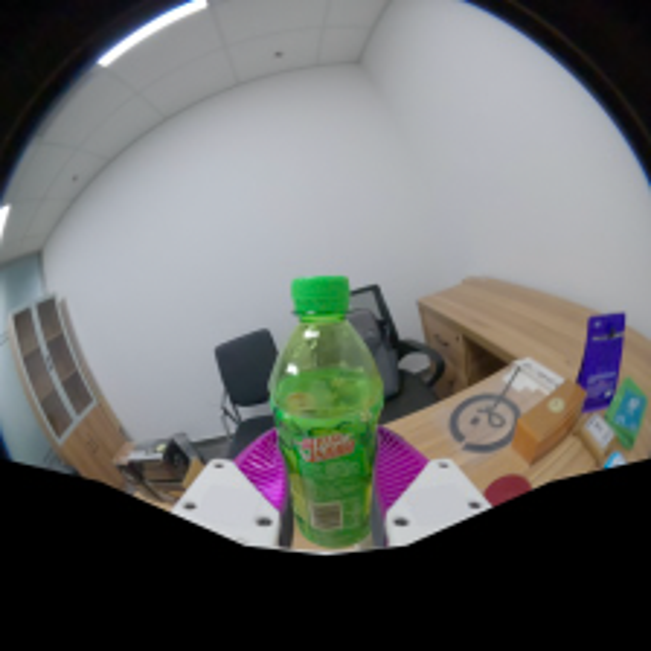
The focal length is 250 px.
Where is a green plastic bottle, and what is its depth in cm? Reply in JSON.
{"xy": [329, 417], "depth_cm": 9.1}
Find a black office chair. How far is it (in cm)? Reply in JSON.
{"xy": [248, 367], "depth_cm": 134.4}
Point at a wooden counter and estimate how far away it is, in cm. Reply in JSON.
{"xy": [512, 315], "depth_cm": 70.8}
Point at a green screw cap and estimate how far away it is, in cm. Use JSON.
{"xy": [321, 294], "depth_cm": 9.9}
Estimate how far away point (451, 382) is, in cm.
104.6
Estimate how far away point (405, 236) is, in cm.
150.3
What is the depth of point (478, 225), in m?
1.089
